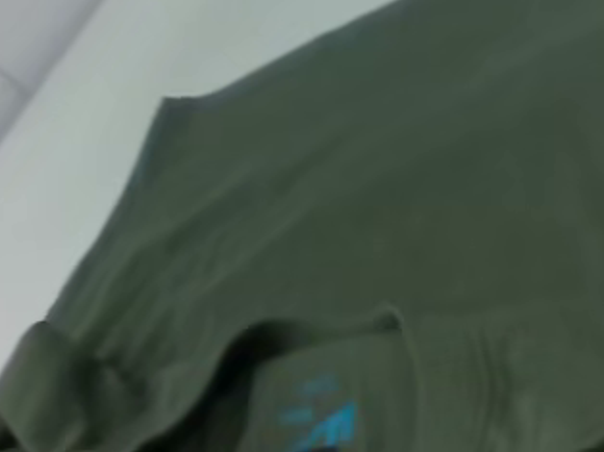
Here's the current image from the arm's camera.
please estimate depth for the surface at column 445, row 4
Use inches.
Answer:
22.4 inches
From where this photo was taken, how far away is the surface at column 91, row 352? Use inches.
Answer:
21.6 inches
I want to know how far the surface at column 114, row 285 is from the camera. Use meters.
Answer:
0.592 meters
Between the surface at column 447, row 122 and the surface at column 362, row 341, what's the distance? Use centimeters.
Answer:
11.4 centimeters
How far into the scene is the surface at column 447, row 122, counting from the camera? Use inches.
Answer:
19.0 inches
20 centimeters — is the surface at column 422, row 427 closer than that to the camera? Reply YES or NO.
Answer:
NO
